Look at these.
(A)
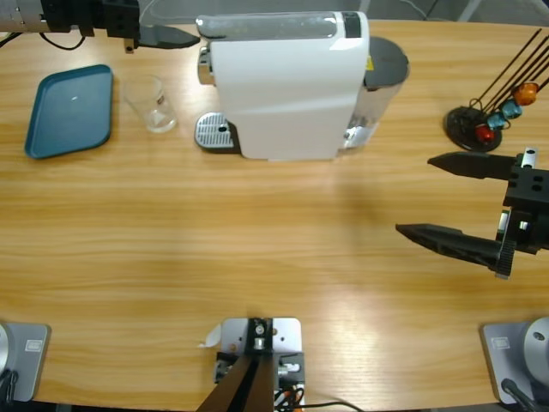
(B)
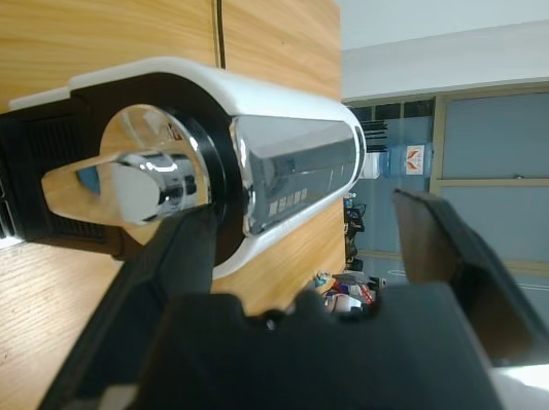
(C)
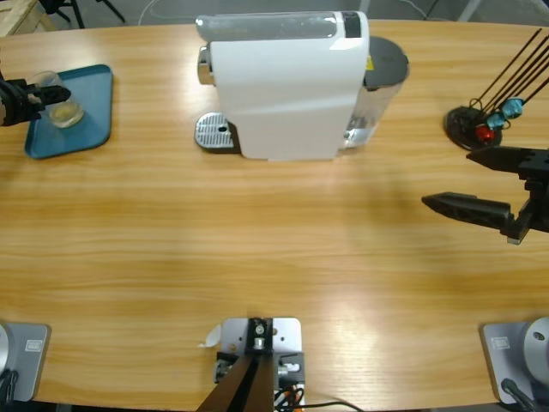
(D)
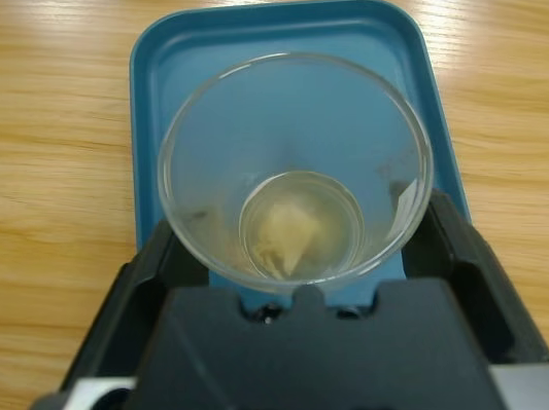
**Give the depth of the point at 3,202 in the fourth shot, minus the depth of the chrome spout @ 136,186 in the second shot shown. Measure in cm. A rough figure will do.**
5 centimetres

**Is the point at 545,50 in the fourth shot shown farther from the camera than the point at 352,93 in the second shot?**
no

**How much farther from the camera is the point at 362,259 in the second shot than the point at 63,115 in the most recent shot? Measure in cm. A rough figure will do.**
220 centimetres

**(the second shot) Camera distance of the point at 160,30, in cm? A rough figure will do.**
35 centimetres

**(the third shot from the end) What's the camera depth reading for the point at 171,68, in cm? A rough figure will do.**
13 centimetres

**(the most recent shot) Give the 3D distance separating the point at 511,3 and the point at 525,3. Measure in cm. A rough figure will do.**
1 centimetre

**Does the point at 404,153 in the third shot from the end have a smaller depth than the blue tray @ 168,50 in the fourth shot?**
no

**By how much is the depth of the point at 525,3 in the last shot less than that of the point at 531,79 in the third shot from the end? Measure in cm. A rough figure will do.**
129 centimetres

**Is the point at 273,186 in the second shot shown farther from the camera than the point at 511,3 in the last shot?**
no

